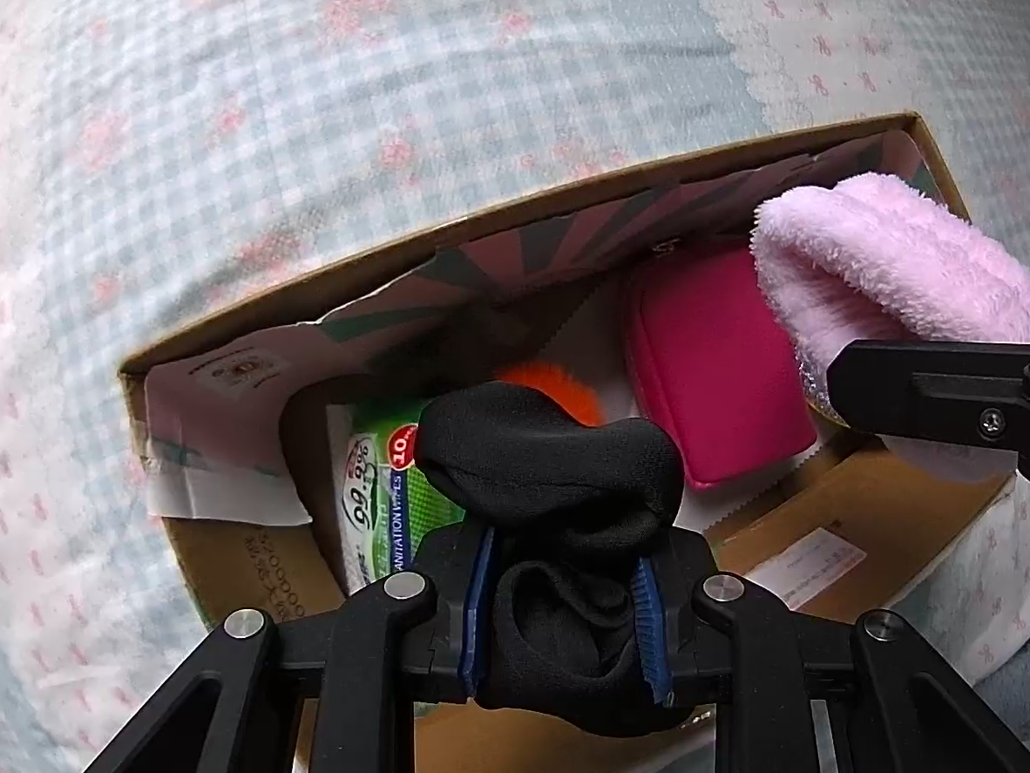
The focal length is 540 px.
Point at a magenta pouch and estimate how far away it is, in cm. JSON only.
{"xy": [711, 384], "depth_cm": 20.6}
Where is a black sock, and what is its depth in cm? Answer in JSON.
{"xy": [550, 463], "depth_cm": 9.0}
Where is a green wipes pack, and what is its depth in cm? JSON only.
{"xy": [384, 498], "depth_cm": 17.1}
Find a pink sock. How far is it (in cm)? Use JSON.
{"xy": [898, 280], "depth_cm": 8.7}
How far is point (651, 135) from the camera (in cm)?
26.2
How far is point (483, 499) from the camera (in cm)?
9.1
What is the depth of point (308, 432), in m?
0.208
